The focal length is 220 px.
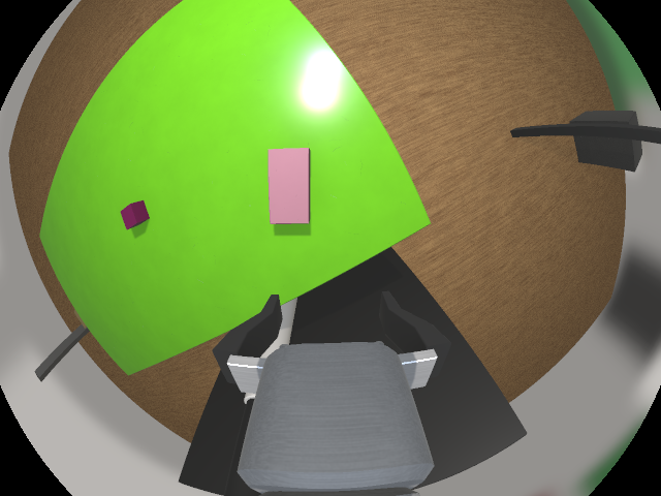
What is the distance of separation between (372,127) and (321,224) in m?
0.156

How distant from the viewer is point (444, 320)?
1.831 feet

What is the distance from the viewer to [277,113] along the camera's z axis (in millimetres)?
261

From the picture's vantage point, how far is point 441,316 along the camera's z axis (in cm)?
57.8

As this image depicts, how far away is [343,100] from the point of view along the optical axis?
0.258 m

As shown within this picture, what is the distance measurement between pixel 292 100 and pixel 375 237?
23.0 centimetres

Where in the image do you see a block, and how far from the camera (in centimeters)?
[289,185], 26.2 centimeters

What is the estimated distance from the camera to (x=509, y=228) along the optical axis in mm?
1260

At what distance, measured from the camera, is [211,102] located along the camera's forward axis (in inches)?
9.72

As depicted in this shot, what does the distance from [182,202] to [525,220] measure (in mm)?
1978

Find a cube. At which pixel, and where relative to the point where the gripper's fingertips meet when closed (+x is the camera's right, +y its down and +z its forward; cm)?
[134,214], offset (-32.1, -9.3, 12.4)

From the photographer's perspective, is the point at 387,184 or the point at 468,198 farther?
the point at 468,198

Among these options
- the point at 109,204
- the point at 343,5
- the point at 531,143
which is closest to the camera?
the point at 109,204

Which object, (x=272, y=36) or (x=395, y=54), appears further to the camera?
(x=395, y=54)

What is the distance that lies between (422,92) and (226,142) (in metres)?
1.218

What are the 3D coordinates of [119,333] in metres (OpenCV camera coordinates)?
(-0.597, 0.241, 0.393)

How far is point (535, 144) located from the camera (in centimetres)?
104.1

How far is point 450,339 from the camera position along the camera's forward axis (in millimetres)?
492

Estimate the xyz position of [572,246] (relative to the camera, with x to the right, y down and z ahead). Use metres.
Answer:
(2.562, -0.016, 1.344)
